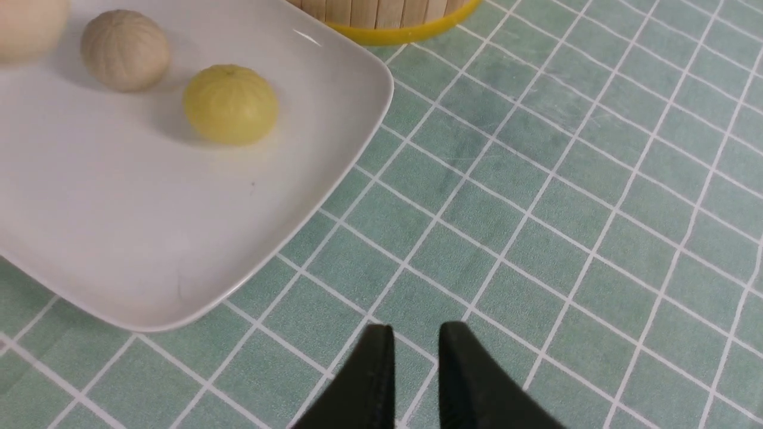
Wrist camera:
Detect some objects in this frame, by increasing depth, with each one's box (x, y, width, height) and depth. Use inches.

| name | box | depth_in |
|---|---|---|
| yellow fruit | [182, 65, 96, 80] | 12.7 |
| white tray | [0, 0, 393, 332] | 12.9 |

